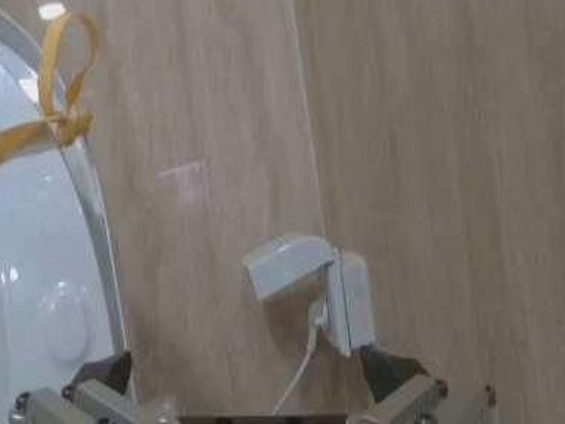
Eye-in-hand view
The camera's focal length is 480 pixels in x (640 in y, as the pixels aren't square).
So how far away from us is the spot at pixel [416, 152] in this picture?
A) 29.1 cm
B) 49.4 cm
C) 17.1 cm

B

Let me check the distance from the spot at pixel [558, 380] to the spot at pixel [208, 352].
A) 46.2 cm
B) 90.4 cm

A

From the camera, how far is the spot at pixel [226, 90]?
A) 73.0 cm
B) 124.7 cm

A

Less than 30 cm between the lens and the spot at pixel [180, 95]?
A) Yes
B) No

B

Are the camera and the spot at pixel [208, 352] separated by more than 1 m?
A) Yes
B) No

B

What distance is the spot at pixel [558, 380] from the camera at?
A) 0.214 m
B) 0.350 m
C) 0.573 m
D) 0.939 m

B

